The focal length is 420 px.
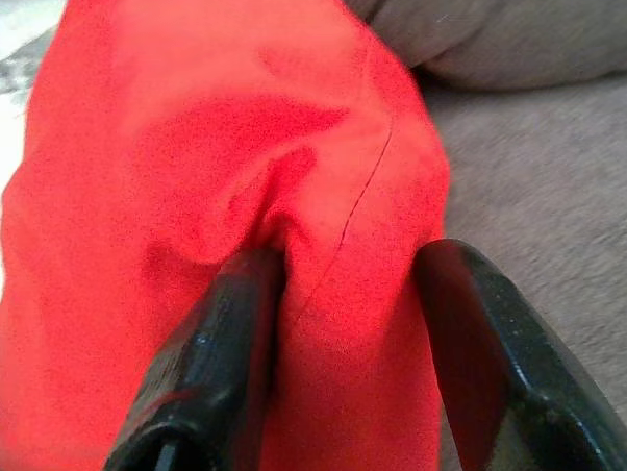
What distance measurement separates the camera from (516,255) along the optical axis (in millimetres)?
116

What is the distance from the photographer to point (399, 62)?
12.2cm

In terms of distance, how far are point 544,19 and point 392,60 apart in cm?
4.2

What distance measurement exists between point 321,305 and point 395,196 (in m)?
0.032

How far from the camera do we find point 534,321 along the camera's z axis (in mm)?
66

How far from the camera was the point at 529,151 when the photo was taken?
126 millimetres

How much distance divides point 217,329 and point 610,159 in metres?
0.125

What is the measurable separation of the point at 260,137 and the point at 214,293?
1.77 inches

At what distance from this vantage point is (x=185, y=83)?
107 millimetres

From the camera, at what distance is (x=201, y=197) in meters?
0.099

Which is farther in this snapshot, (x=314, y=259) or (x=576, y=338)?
(x=576, y=338)

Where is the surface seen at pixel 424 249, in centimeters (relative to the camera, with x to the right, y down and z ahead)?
(2.4, 0.3, 9.3)

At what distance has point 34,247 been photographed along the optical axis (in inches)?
5.57

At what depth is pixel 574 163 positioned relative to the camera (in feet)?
0.409

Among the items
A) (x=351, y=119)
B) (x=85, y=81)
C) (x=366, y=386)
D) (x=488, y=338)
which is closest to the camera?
(x=488, y=338)

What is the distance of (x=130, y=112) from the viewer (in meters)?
0.110

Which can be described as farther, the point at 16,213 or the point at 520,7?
the point at 16,213

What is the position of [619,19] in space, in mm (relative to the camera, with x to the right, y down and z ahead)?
(84, -60, 114)

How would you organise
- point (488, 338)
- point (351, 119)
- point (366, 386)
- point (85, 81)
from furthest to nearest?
point (85, 81), point (351, 119), point (366, 386), point (488, 338)

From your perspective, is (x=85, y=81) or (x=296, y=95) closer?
(x=296, y=95)

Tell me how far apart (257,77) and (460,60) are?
5.8 centimetres

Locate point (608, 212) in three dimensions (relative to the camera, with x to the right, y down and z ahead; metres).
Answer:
(0.084, -0.007, 0.118)

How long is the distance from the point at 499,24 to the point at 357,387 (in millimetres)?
102
